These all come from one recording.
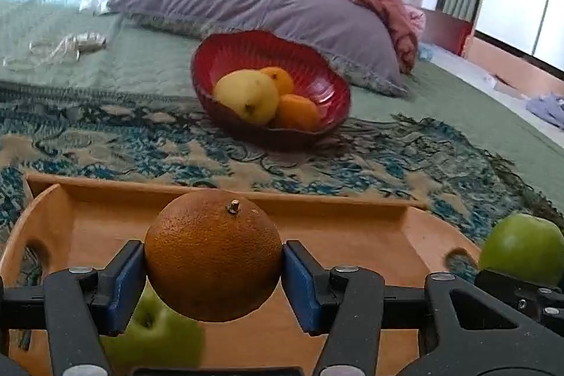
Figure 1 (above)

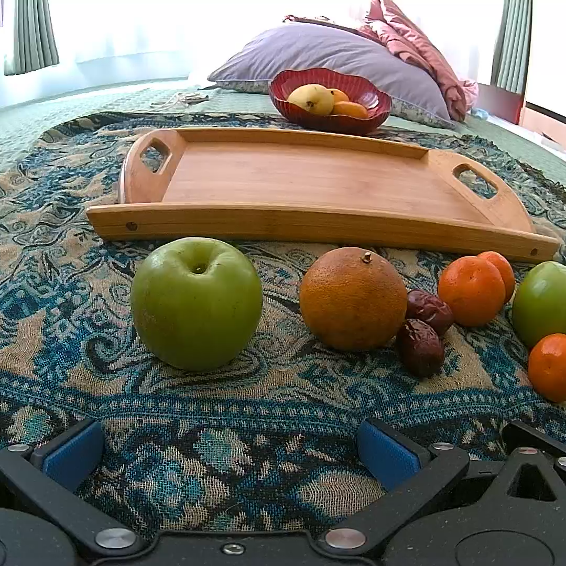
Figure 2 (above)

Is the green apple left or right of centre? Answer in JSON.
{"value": "left"}

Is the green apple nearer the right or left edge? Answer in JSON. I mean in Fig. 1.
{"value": "right"}

